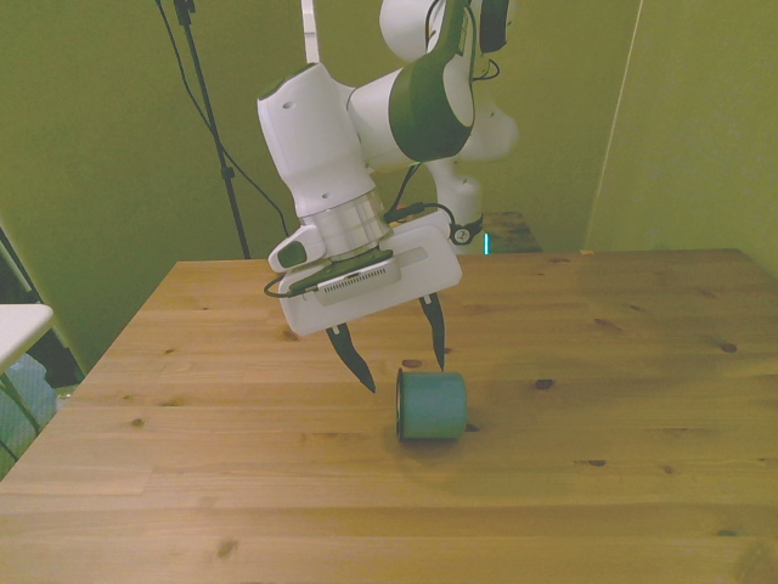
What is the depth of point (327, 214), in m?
0.46
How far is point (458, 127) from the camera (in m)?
0.46
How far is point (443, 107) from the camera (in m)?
0.45
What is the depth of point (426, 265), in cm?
50.3
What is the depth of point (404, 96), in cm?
44.8
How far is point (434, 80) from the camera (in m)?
0.44
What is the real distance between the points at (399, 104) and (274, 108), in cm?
11.7
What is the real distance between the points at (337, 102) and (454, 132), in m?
0.12
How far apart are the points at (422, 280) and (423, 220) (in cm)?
6.3
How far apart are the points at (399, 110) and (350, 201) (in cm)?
9.8
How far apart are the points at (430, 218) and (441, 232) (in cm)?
2.1
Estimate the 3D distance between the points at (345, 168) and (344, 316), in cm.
16.2
